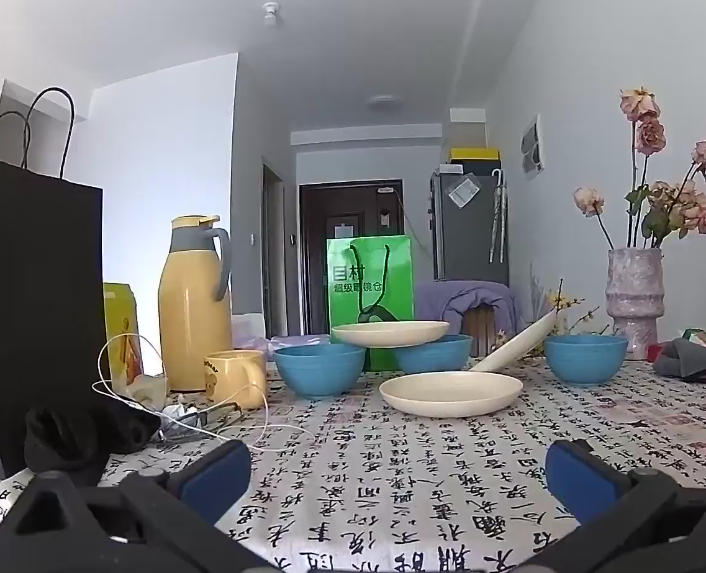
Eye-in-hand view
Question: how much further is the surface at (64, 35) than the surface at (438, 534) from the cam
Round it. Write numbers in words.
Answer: two hundred twelve centimetres

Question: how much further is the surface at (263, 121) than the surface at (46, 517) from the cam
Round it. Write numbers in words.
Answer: three hundred eighty-five centimetres

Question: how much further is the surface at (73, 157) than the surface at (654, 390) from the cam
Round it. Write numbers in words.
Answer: two hundred sixty-six centimetres

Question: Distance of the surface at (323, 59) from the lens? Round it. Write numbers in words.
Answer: three hundred thirty-three centimetres

